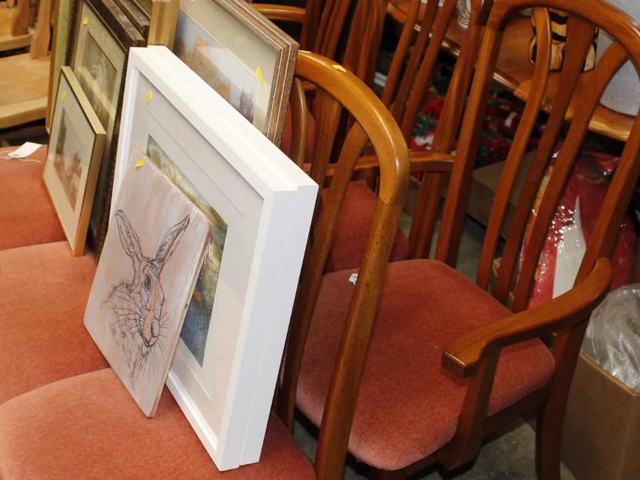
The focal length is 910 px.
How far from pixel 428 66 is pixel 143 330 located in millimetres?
824

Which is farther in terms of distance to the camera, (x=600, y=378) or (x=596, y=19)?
(x=600, y=378)

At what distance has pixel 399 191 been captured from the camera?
1.09 meters

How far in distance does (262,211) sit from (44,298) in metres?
0.69

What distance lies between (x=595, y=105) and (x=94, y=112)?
35.4 inches

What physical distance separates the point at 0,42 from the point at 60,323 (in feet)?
4.87

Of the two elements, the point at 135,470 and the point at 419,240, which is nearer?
the point at 135,470

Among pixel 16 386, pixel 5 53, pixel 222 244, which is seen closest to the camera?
pixel 222 244

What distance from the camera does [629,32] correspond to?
1339 millimetres

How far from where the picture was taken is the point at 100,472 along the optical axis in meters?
1.27

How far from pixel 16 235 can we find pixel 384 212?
1.01 meters

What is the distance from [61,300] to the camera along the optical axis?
63.8 inches

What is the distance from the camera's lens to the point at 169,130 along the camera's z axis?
4.36 feet

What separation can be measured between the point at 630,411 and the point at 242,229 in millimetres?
919

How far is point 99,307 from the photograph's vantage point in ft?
4.89

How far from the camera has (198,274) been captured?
4.13ft

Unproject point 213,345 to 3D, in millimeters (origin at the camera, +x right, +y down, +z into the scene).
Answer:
(-148, 147, 1248)

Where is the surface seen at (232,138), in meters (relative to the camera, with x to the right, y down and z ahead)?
(-0.11, -0.13, 1.16)

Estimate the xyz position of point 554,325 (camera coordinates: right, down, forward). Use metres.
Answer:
(0.34, 0.12, 1.33)

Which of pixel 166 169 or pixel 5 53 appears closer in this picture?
pixel 166 169

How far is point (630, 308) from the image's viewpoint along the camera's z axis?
189cm

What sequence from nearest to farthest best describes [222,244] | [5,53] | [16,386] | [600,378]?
1. [222,244]
2. [16,386]
3. [600,378]
4. [5,53]

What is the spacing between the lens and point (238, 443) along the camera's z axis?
1257 mm
